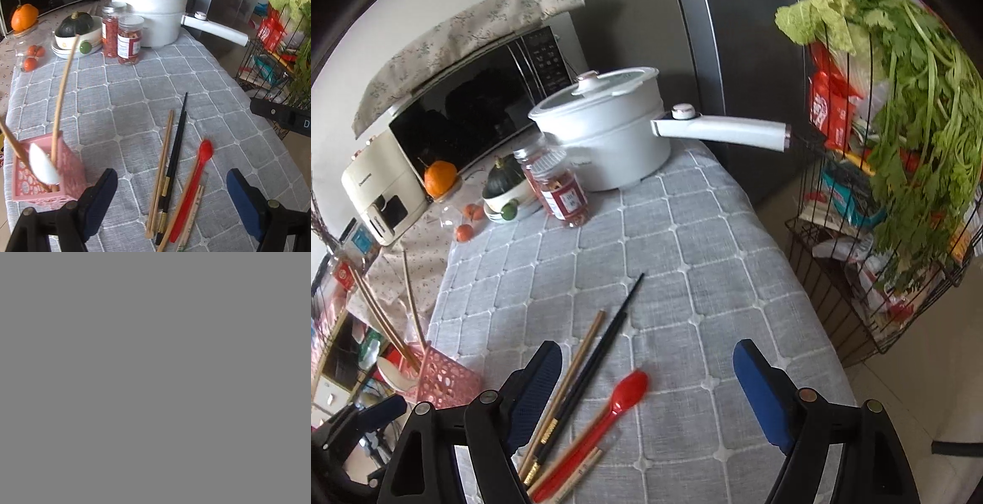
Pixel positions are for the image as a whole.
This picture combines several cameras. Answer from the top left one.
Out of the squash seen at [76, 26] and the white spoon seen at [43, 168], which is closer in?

The white spoon

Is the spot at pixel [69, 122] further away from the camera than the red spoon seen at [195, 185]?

Yes

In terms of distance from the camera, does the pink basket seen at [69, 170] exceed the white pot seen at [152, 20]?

No

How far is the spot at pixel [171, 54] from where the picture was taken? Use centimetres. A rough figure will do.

44 cm

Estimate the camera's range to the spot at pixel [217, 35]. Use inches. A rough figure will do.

16 in

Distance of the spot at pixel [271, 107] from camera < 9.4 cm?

No

